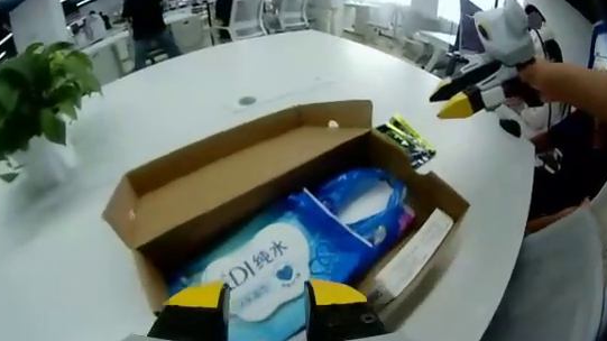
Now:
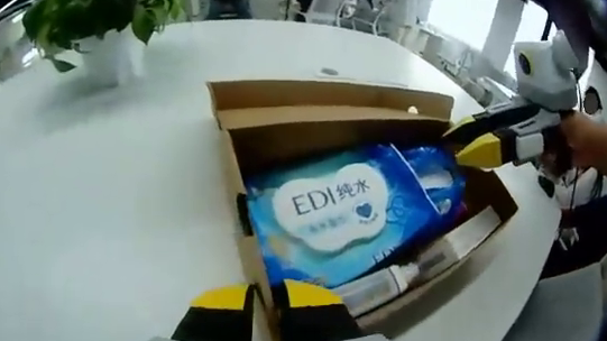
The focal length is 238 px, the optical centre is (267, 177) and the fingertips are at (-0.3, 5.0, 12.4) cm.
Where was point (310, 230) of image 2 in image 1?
[239, 305]
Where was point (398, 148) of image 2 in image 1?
[313, 190]
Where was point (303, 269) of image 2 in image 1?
[242, 340]
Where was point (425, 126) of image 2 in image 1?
[344, 148]
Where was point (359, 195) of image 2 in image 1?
[277, 259]
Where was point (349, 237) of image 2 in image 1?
[276, 302]
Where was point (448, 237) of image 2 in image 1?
[384, 272]
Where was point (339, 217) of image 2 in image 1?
[261, 286]
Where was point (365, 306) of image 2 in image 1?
out of view
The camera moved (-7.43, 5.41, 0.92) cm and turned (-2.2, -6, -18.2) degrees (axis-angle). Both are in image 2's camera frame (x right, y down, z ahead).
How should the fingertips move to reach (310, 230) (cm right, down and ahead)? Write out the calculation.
In image 1: (239, 305)
Lens distortion: too large to triangulate
Estimated depth ≈ 18.7 cm
Right of the camera ≈ 3.5 cm
Down from the camera ≈ 4.3 cm
Offset = (right, down, depth) - fingertips = (3.5, 4.3, 18.7) - (-0.3, 5.0, 12.4) = (3.8, -0.7, 6.3) cm
Between the fingers? no
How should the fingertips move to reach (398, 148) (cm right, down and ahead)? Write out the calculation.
In image 1: (313, 190)
Lens distortion: too large to triangulate
Estimated depth ≈ 24.5 cm
Right of the camera ≈ 15.3 cm
Down from the camera ≈ -3.4 cm
Offset = (right, down, depth) - fingertips = (15.3, -3.4, 24.5) - (-0.3, 5.0, 12.4) = (15.6, -8.4, 12.1) cm
Between the fingers? no
